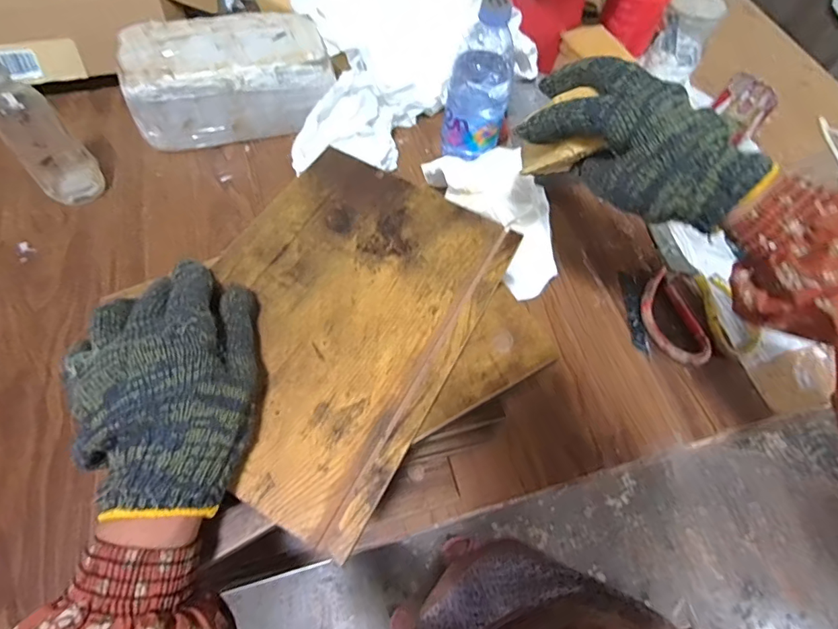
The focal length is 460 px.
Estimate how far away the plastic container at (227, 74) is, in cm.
58.0
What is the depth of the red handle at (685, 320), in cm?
49.9
